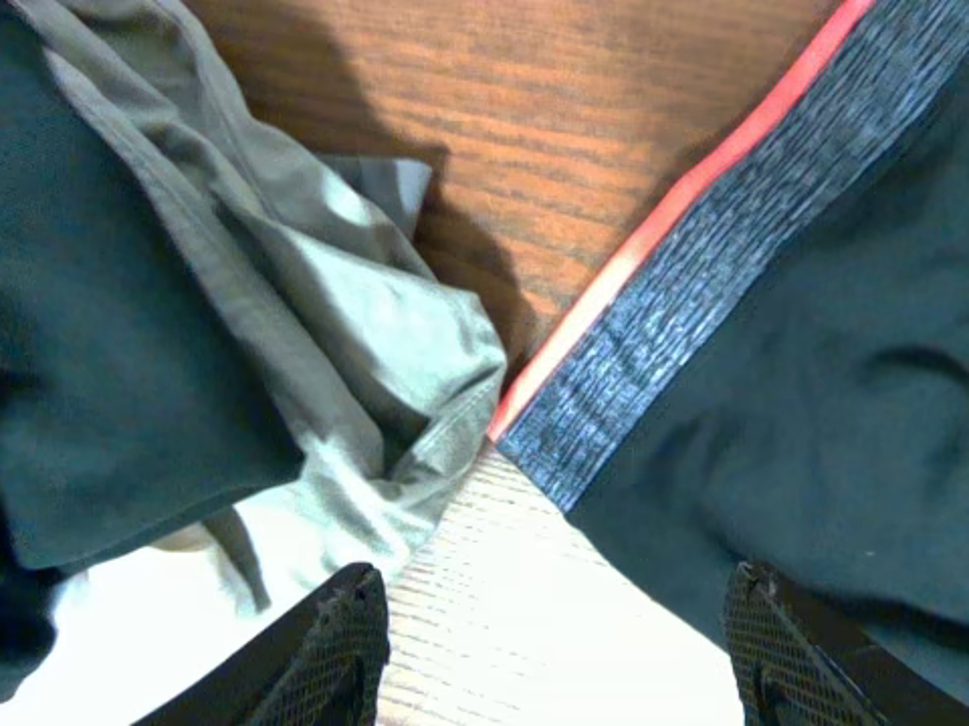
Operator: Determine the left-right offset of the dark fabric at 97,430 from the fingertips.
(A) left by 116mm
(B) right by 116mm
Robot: A
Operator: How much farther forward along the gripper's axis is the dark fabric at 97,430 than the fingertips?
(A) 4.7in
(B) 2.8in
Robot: B
